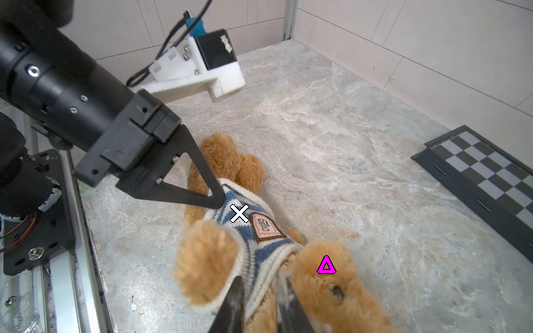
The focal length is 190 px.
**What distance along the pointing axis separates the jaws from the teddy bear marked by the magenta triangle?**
Looking down the gripper's axis, the fingertips are behind the teddy bear marked by the magenta triangle by 3.6 centimeters.

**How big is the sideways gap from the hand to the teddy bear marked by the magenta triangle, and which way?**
The TCP must translate sideways to align with the teddy bear marked by the magenta triangle, by 5.4 centimeters right.

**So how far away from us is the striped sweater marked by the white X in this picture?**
The distance between the lens and the striped sweater marked by the white X is 17.2 centimeters.

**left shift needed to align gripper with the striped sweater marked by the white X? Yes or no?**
Yes.

